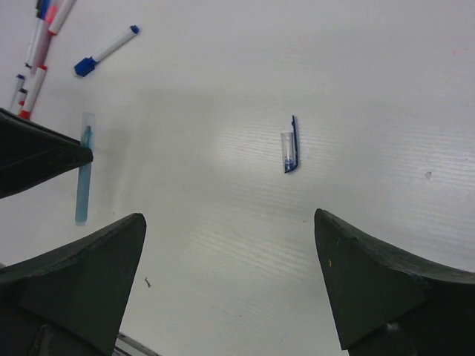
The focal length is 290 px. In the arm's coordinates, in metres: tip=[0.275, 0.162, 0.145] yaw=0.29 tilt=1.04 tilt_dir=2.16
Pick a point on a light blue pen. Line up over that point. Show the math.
Light blue pen: at (86, 137)
Spot straight below the gripper: (294, 213)
Offset right in the image ≈ -0.190 m
Offset up in the image ≈ 0.077 m
Image right, in the arm's axes = (cos(yaw), sin(yaw)) = (cos(0.29), sin(0.29)) = (0.958, 0.286)
Image up, in the arm's axes = (-sin(yaw), cos(yaw)) = (-0.286, 0.958)
Move = offset right × image right + offset up × image up = -0.190 × (0.958, 0.286) + 0.077 × (-0.286, 0.958) = (-0.204, 0.019) m
Target = tip + move = (0.275, 0.162) + (-0.204, 0.019) = (0.071, 0.181) m
Distance to move = √((-0.204)² + 0.019²) = 0.205 m
Lined up before moving (within 0.02 m)? 0.205 ≥ 0.02, so no
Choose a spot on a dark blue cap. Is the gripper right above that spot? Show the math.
Dark blue cap: at (86, 66)
Spot straight below the gripper: (294, 213)
Offset right in the image ≈ -0.252 m
Offset up in the image ≈ 0.183 m
Image right, in the arm's axes = (cos(yaw), sin(yaw)) = (cos(0.29), sin(0.29)) = (0.958, 0.286)
Image up, in the arm's axes = (-sin(yaw), cos(yaw)) = (-0.286, 0.958)
Move = offset right × image right + offset up × image up = -0.252 × (0.958, 0.286) + 0.183 × (-0.286, 0.958) = (-0.294, 0.103) m
Target = tip + move = (0.275, 0.162) + (-0.294, 0.103) = (-0.019, 0.265) m
Distance to move = √((-0.294)² + 0.103²) = 0.312 m
Lined up (within 0.02 m)? 0.312 ≥ 0.02, so no
